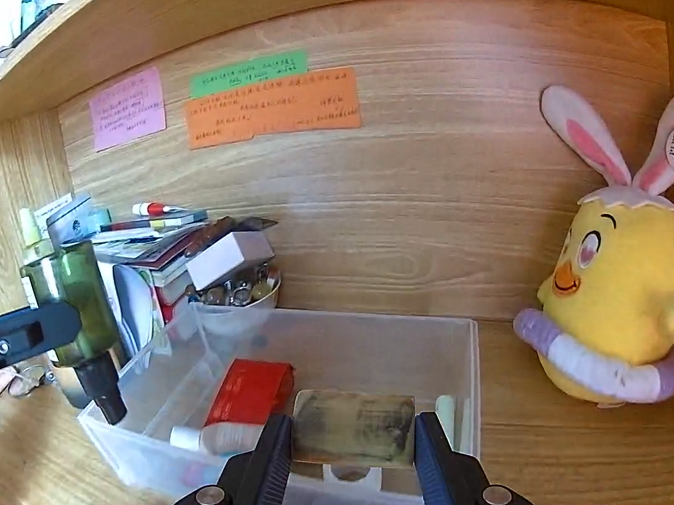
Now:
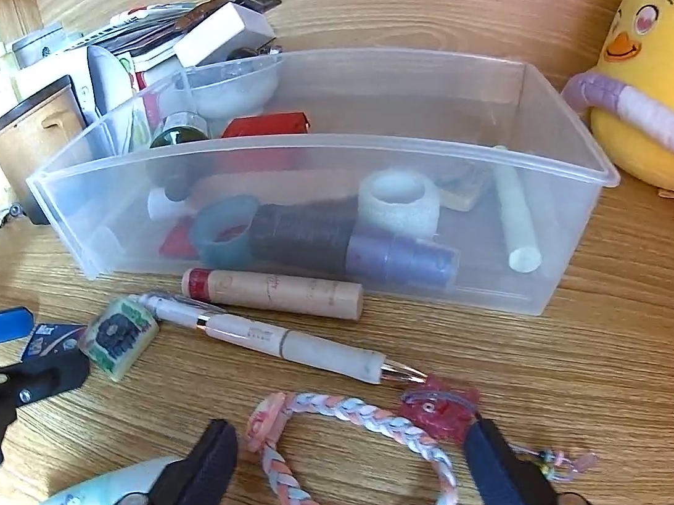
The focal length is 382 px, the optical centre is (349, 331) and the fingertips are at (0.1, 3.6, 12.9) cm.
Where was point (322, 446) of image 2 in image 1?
out of view
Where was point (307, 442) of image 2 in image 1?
out of view
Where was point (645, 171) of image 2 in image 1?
[580, 395]
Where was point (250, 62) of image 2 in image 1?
[250, 290]
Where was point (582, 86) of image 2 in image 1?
[523, 329]
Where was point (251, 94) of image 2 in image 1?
[250, 321]
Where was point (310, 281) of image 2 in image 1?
out of view
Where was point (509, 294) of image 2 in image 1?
out of view
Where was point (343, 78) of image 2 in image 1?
[320, 326]
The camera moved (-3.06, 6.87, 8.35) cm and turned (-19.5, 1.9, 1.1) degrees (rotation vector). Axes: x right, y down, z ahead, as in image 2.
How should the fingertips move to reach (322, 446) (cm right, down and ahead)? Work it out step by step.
In image 1: out of view, so can't triangulate
Depth by eye ~ 12.6 cm
Right of the camera ~ -0.9 cm
Down from the camera ~ 4.0 cm
From the fingertips = (right, down, depth) - fingertips = (-0.9, 4.0, 12.6) - (0.1, 3.6, 12.9) = (-1.0, 0.4, -0.3) cm
Between the fingers? yes
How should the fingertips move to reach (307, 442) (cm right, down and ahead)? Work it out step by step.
In image 1: out of view, so can't triangulate
Depth by eye ~ 12.7 cm
Right of the camera = (x - centre x) * depth / focal length = (307 - 349) * 12.7 / 382 = -1.4 cm
Down from the camera = (y - centre y) * depth / focal length = (442 - 331) * 12.7 / 382 = 3.7 cm
From the fingertips = (right, down, depth) - fingertips = (-1.4, 3.7, 12.7) - (0.1, 3.6, 12.9) = (-1.5, 0.1, -0.2) cm
Between the fingers? yes
